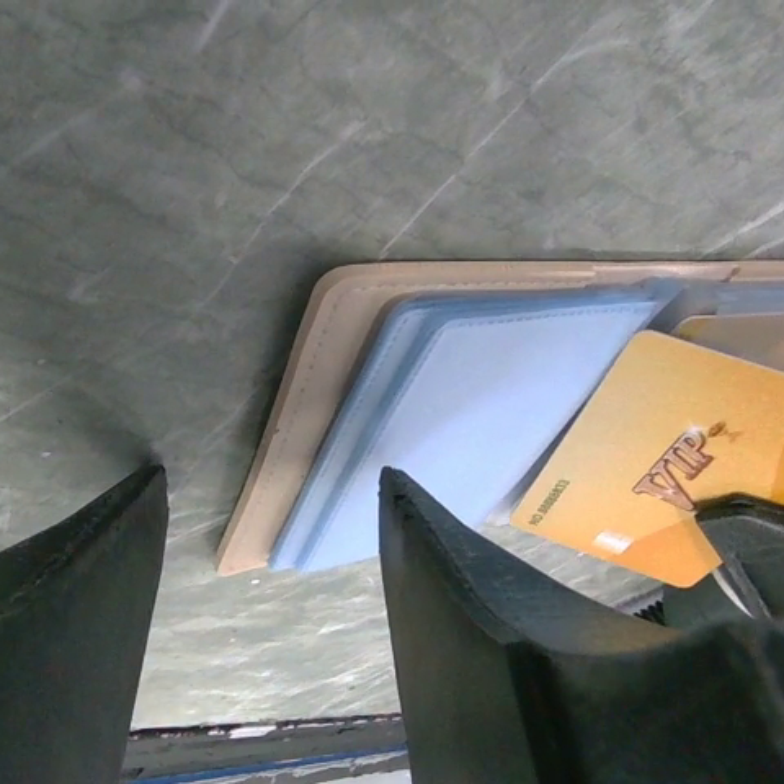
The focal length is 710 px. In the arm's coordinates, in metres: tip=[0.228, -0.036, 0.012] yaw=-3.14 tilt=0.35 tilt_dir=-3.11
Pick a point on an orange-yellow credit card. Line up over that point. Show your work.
Orange-yellow credit card: at (701, 425)
Where the gripper would land: (267, 472)
Gap right in the picture: about 0.098 m
Gap up in the picture: about -0.001 m
Picture right, in the arm's axes = (cos(yaw), sin(yaw)) = (cos(-3.14), sin(-3.14)) = (-1.000, -0.002)
Picture up, in the arm's axes = (-sin(yaw), cos(yaw)) = (0.002, -1.000)
Move = gap right * picture right + gap up * picture up = 0.098 * (-1.000, -0.002) + (-0.001) * (0.002, -1.000) = (-0.098, 0.001) m
Target = tip + move = (0.228, -0.036) + (-0.098, 0.001) = (0.130, -0.035) m
Length of the move = sqrt((-0.098)^2 + 0.001^2) = 0.098 m
Lined up already (within 0.02 m)? 0.098 >= 0.02, so no
